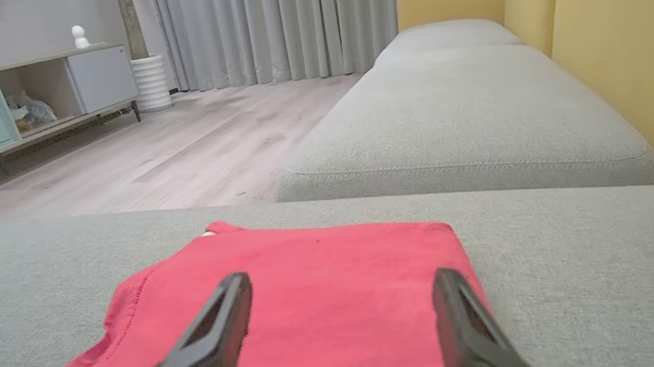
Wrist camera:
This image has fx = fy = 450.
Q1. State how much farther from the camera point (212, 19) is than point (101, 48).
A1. About 1.06 m.

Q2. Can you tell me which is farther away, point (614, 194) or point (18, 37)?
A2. Point (18, 37).

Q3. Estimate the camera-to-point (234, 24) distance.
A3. About 3.87 m.

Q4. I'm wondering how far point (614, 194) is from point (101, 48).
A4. About 3.04 m.

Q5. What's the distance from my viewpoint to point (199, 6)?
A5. About 3.90 m.

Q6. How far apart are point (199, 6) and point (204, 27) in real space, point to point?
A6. About 0.16 m.

